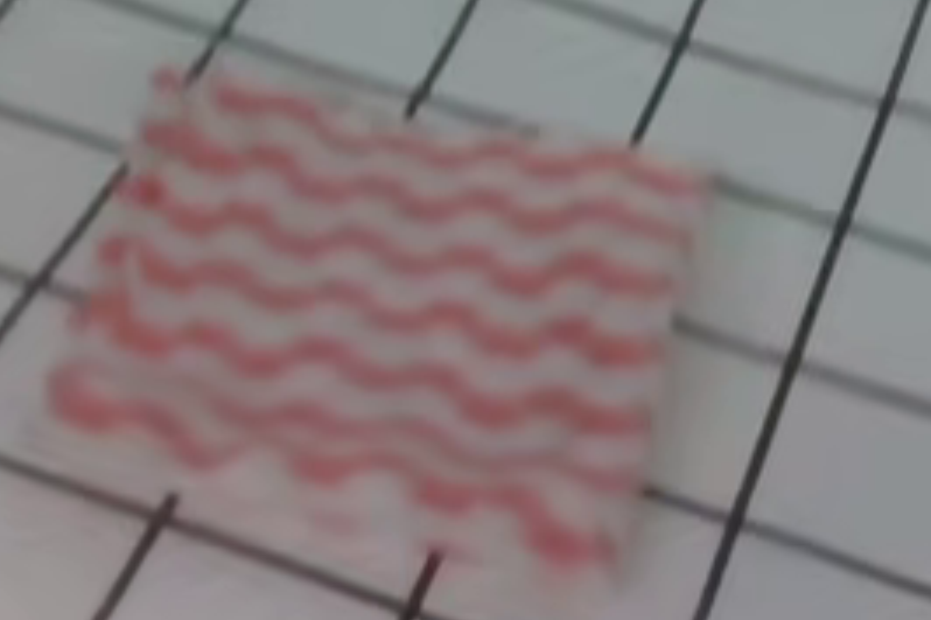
Prompt: What does the striped towel measure across? [cm]
Response: 10.8 cm.

